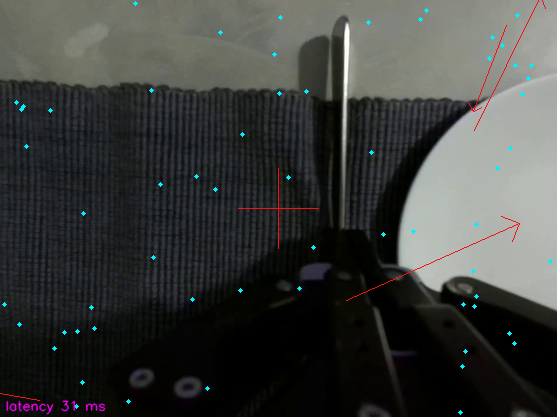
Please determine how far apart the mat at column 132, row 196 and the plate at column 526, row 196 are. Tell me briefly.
approx 16.4 centimetres
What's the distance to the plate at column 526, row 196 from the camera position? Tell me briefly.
The camera is 17.5 centimetres from the plate at column 526, row 196.
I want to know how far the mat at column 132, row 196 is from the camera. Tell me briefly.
That's 18.4 centimetres.
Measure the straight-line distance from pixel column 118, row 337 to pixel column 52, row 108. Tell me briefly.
About 10.5 centimetres.
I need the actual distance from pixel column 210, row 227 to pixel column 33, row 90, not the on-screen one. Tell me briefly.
approx 9.8 centimetres
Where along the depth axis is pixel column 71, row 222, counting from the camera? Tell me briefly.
I'd say 18.8 centimetres.
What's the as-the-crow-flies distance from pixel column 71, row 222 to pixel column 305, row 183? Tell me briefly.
10.5 centimetres
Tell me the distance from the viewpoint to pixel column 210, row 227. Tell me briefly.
18.6 centimetres, roughly.
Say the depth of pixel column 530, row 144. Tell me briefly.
Somewhere near 17.2 centimetres.
